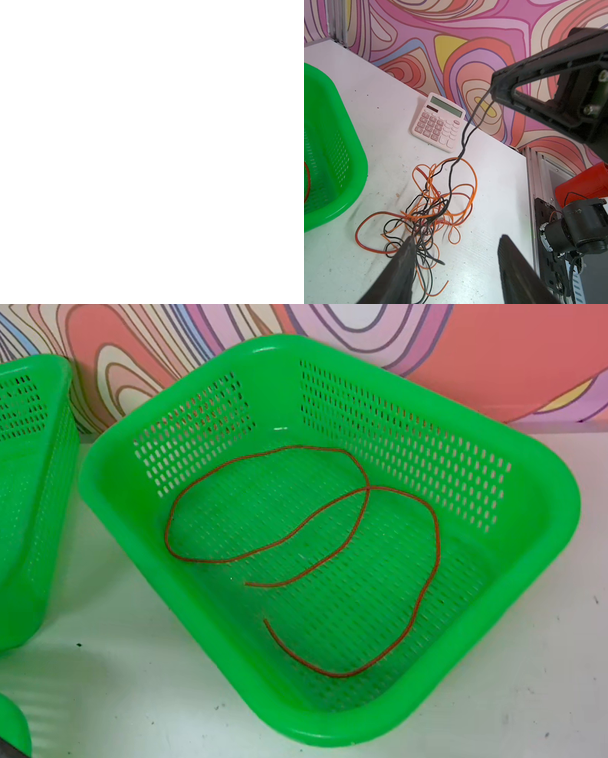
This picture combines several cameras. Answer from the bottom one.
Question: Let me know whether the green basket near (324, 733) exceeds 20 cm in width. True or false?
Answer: True

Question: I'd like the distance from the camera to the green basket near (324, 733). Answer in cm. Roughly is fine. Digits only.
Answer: 28

